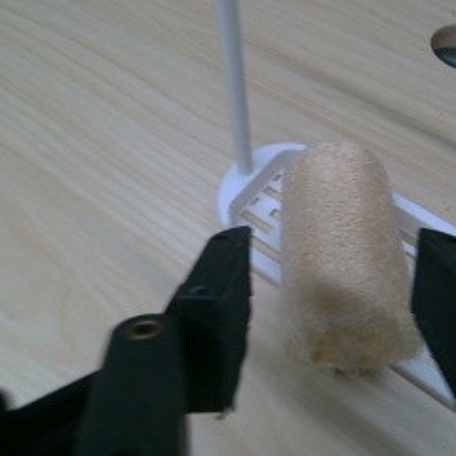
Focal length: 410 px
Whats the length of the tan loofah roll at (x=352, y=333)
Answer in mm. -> I'd say 85 mm.
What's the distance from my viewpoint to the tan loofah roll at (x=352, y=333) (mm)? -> 137 mm from the camera.
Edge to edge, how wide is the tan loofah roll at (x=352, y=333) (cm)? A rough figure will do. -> I'd estimate 4 cm.
